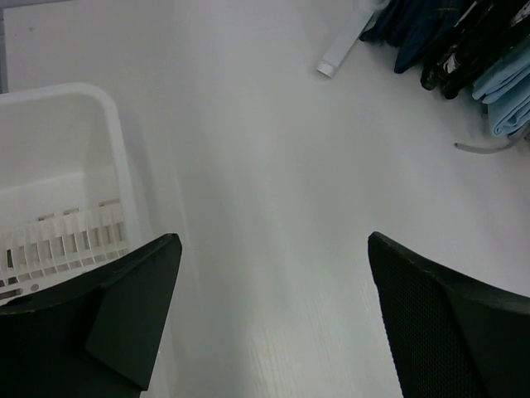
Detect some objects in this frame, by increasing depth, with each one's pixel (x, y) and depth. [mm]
light blue folded cloth: [513, 67], 417 mm
white plastic basket: [68, 202], 422 mm
light blue folded cloth: [511, 111], 440 mm
white plastic strip: [334, 56], 517 mm

